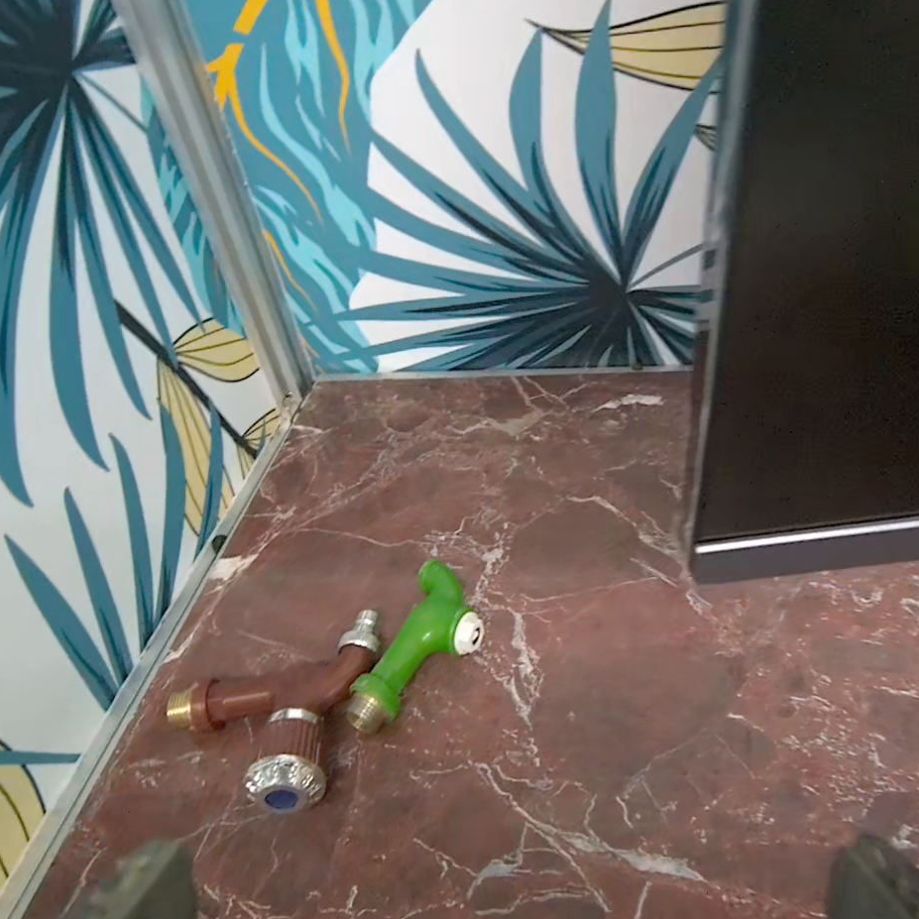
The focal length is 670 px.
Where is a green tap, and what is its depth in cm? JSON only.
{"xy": [441, 628], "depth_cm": 37.3}
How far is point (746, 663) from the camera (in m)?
0.360
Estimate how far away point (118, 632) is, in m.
0.453
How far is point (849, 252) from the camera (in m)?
0.125
